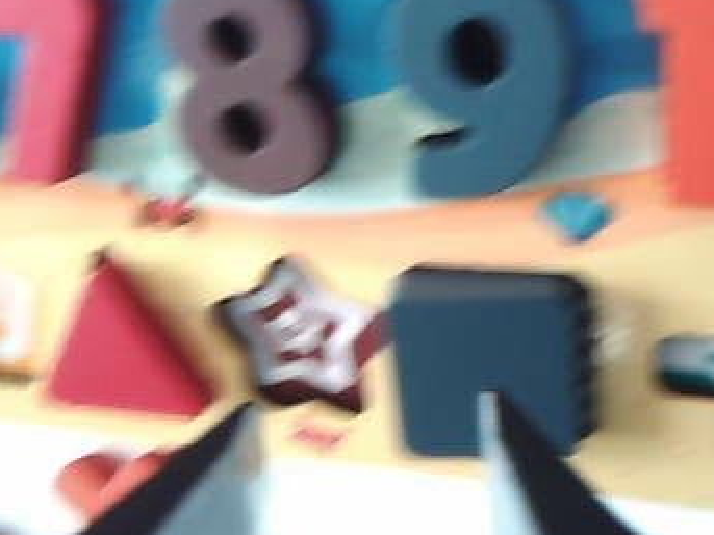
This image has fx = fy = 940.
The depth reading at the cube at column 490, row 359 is 162 mm.
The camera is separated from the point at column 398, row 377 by 170 mm.
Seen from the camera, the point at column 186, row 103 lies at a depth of 161 mm.
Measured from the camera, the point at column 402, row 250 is 168 mm away.
